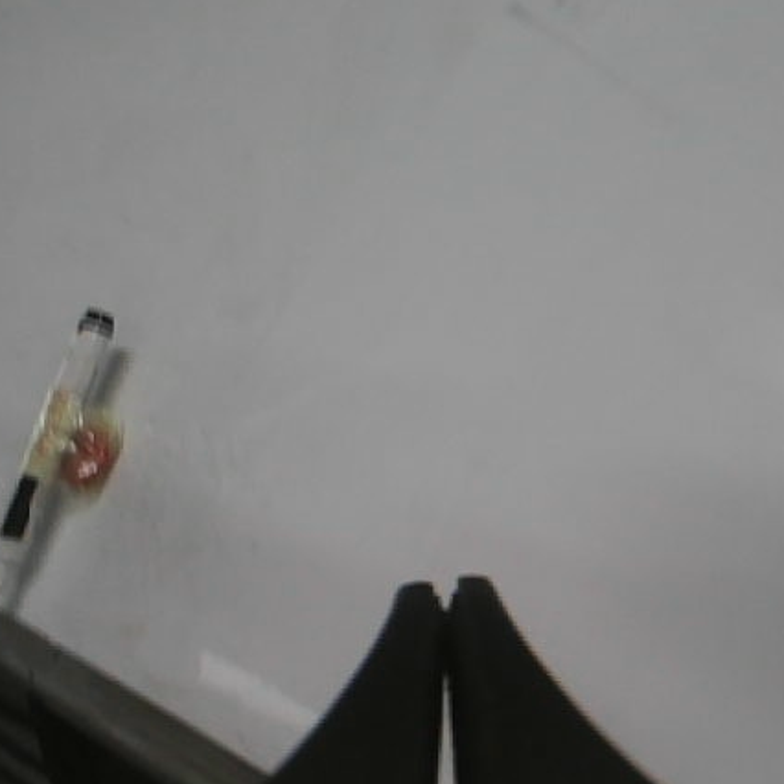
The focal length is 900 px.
how far ahead of the gripper tips is the marker @ [48, 453] along its axis
Roughly is fine. 0.27 metres
Give the lateral move that would center the gripper on the marker @ [48, 453]. Roughly is fine. Left: 0.17 metres
